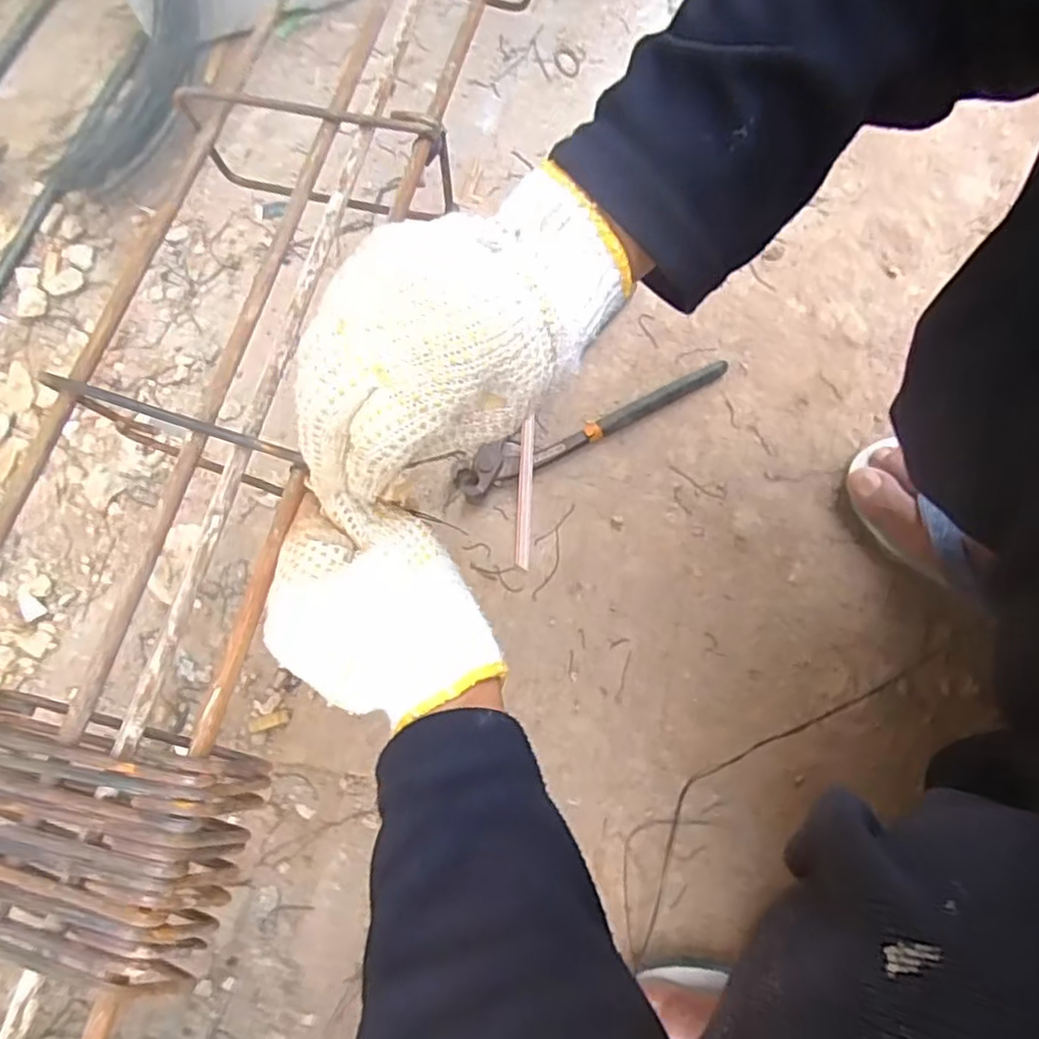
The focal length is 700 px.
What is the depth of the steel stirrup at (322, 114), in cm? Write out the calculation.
Edges: (175, 105), (446, 139)
Actual span ≈ 15.2 cm
Apparent span = √((446 − 175)² + (139 − 105)²) = 273 px
Depth = focal length × actual span / apparent span = 700 × 15.2 / 273 = 39.0 cm
